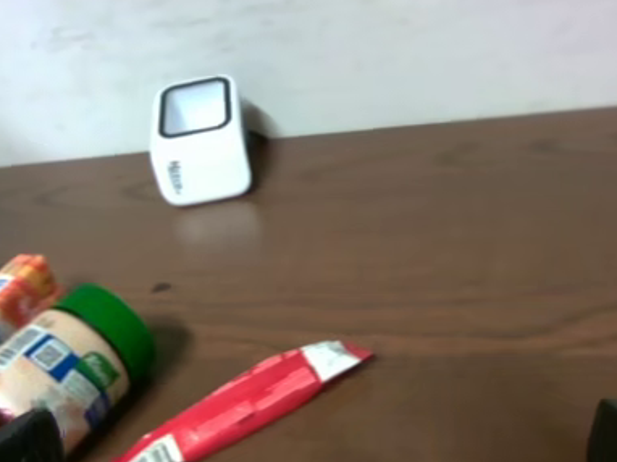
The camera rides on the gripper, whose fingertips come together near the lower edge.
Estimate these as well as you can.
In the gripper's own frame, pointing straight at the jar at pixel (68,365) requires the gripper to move down.
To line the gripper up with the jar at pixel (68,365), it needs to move 12.7 cm left.
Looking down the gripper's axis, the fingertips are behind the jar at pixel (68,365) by 14.7 cm.
